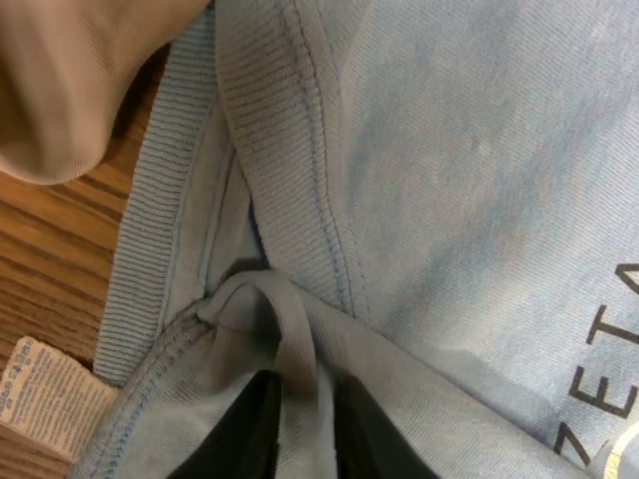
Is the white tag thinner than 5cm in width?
Yes.
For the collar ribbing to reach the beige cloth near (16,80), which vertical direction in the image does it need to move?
Up.
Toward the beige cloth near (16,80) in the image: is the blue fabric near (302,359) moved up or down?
Up.
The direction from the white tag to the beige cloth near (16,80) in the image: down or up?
Up.
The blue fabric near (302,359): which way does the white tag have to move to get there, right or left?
Right.
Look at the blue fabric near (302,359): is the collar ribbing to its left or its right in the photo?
Left.
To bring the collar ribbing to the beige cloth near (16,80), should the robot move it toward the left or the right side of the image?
Left.
